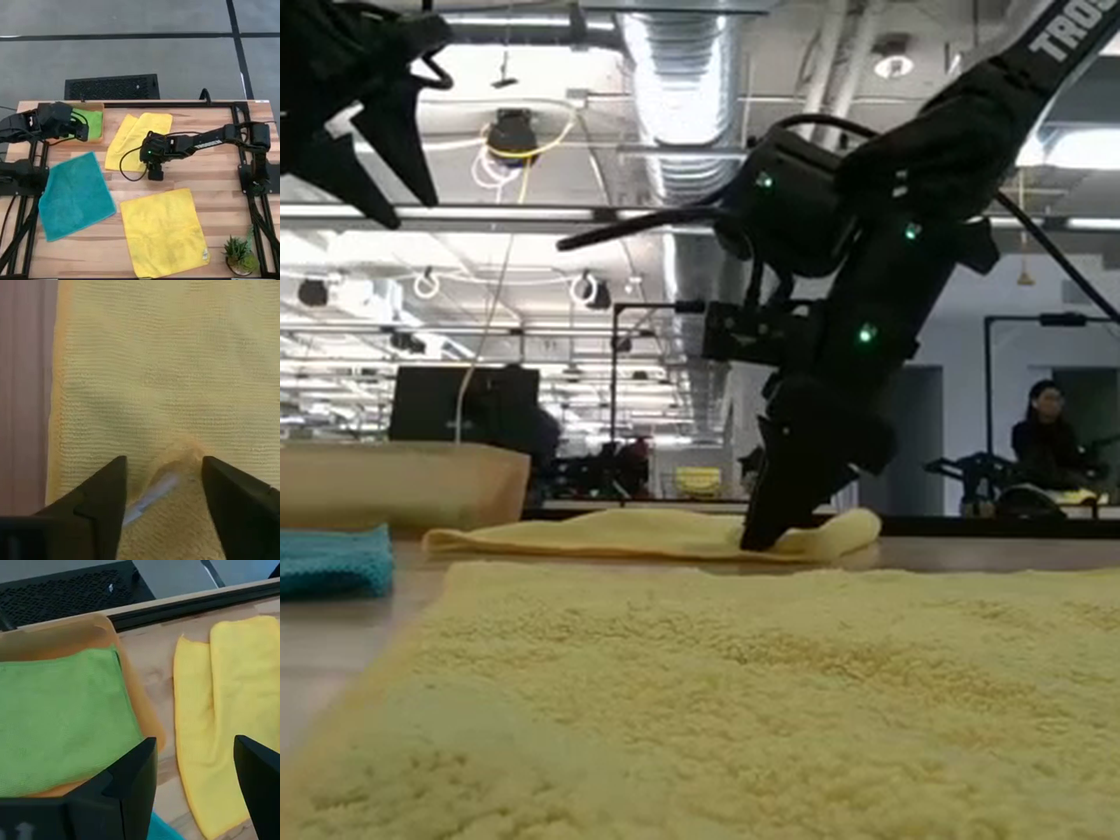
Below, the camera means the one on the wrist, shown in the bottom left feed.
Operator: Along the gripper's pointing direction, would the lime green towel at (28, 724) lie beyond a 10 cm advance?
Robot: yes
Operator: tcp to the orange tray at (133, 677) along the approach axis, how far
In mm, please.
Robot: approx. 211 mm
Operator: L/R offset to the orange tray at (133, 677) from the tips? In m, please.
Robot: left by 0.057 m
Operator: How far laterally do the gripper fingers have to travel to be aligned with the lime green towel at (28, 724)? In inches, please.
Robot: left by 6.5 in
